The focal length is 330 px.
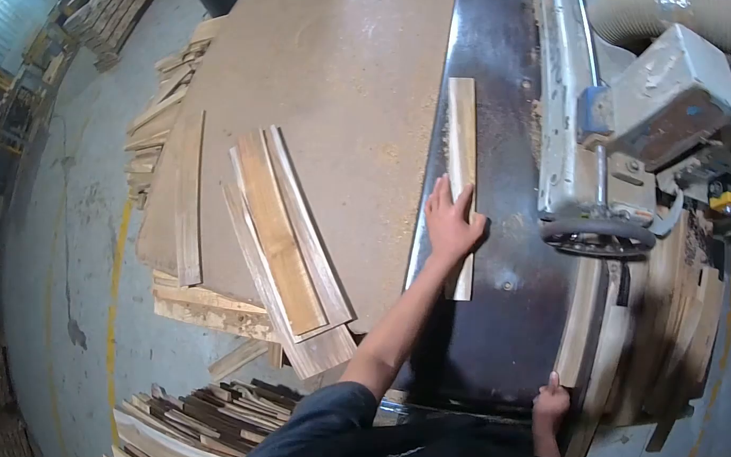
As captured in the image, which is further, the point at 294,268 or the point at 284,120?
the point at 284,120

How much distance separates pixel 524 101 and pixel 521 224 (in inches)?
11.89

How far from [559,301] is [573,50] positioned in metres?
0.537

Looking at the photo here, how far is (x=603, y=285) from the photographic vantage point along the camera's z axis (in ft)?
1.734

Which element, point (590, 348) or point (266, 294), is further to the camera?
point (266, 294)

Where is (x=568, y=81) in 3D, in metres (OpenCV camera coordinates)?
(0.388, -0.290, 0.498)

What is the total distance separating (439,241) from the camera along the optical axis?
1.970 ft

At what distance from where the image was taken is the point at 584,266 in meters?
0.580

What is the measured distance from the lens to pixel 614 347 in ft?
1.596

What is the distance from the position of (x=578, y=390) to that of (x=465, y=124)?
62.3 cm

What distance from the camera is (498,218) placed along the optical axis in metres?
0.631

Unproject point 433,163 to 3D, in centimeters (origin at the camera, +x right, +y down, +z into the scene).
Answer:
(14.4, -14.0, 68.3)

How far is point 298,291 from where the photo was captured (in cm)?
65.5

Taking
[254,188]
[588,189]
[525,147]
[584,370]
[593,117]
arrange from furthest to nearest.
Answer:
1. [254,188]
2. [525,147]
3. [584,370]
4. [588,189]
5. [593,117]

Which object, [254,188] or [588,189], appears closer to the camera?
[588,189]

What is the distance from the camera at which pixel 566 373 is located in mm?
536

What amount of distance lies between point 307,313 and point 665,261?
80.9cm

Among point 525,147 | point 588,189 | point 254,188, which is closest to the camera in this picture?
point 588,189

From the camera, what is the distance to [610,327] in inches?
19.73

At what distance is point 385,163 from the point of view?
28.25 inches

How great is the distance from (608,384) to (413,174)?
2.072ft

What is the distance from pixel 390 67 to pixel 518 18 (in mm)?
406

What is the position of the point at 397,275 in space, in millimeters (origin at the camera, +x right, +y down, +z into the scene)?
(64, 96, 663)
